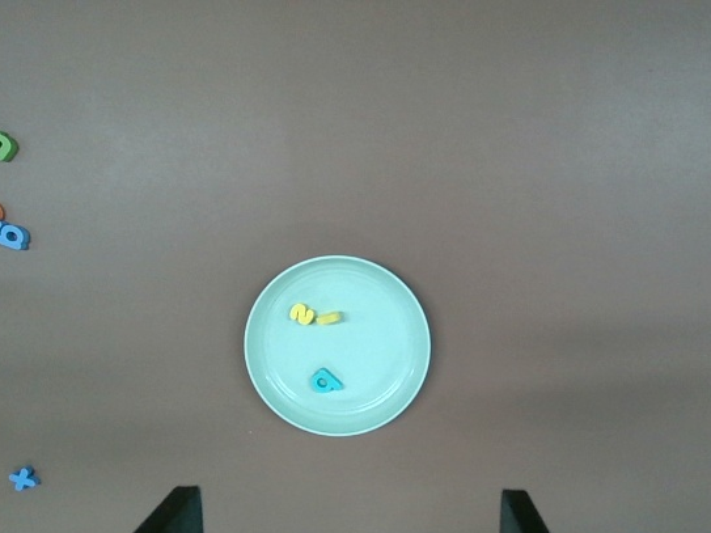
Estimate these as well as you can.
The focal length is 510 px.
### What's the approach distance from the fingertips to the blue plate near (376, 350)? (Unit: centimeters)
~40.0 cm.

